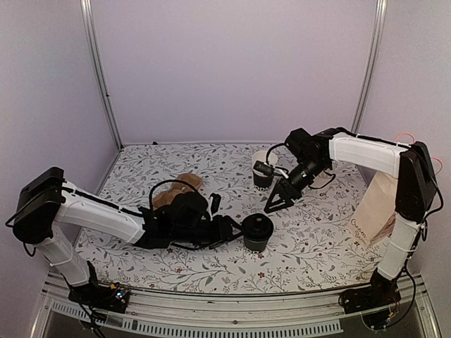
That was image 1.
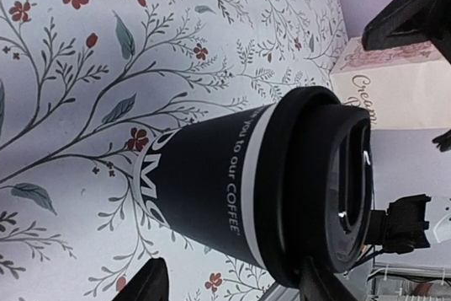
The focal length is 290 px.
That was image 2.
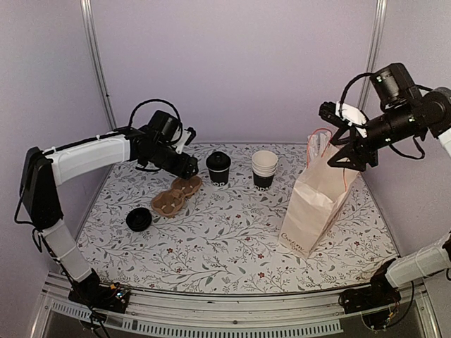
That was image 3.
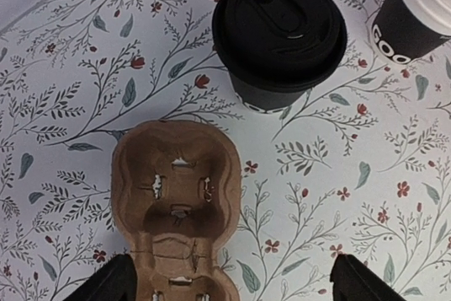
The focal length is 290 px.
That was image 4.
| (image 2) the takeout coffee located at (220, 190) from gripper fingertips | 0.031m |
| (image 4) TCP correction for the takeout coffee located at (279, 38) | right by 0.026m, then up by 0.064m |
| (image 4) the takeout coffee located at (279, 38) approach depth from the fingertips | 0.105m |
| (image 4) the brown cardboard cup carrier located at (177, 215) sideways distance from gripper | left by 0.052m |
